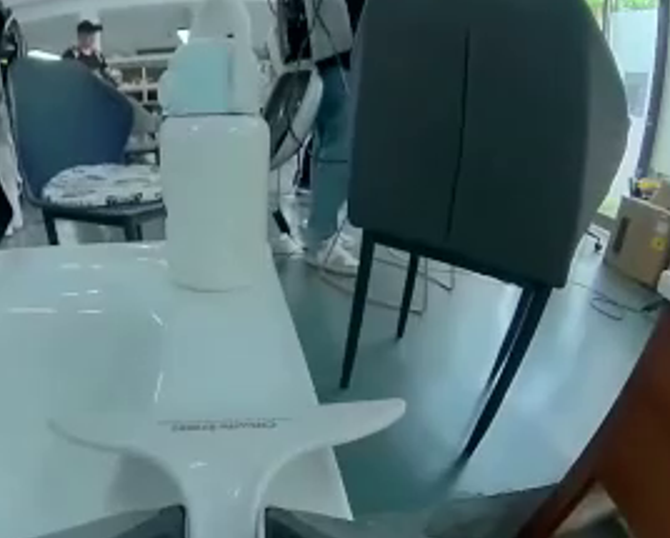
viewer distance to the spot at 468,123 ... 53.9 centimeters
estimated depth of the spot at 221,299 ... 27.6 centimeters
closer one (the spot at 168,38, the spot at 121,329) ... The spot at 121,329
depth of the spot at 261,351 ... 22.4 centimeters
measured depth of the spot at 506,58 ... 47.5 centimeters
